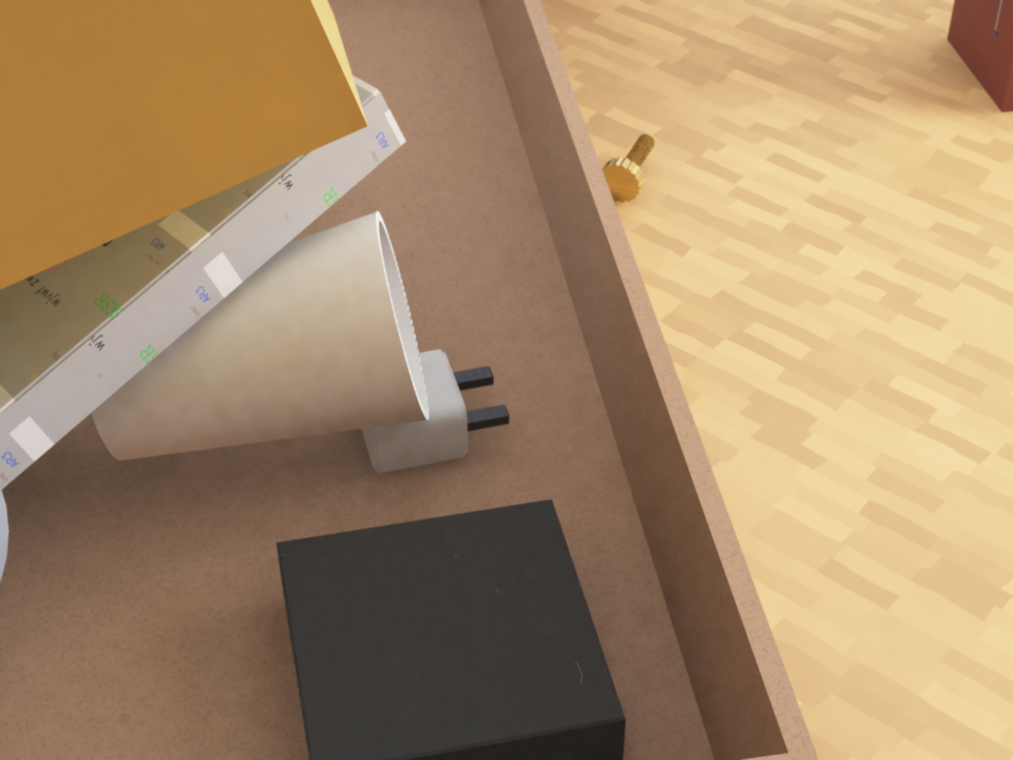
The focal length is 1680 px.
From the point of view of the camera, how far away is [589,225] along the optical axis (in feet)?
2.015

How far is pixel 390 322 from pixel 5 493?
163mm

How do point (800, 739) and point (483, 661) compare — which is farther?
point (483, 661)

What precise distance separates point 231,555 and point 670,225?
25.3 cm

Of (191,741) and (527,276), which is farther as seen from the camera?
(527,276)

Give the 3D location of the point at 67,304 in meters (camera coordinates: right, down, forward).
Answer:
(-0.138, -0.024, 0.526)

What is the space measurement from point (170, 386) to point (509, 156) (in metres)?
0.257

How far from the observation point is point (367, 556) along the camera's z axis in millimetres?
530

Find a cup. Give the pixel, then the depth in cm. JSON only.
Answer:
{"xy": [282, 355], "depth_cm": 53.6}

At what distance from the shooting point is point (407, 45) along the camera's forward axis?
82.5 cm

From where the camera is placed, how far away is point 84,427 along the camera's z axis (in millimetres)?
617

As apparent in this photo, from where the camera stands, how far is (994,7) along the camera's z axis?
77.5cm

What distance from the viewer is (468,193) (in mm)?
729

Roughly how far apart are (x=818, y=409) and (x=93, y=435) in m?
0.268

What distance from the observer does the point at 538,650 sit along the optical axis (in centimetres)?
50.1

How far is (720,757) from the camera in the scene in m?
0.496

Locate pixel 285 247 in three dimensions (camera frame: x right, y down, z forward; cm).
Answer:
(-7.3, -4.4, 55.6)

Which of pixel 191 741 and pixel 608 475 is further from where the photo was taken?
pixel 608 475
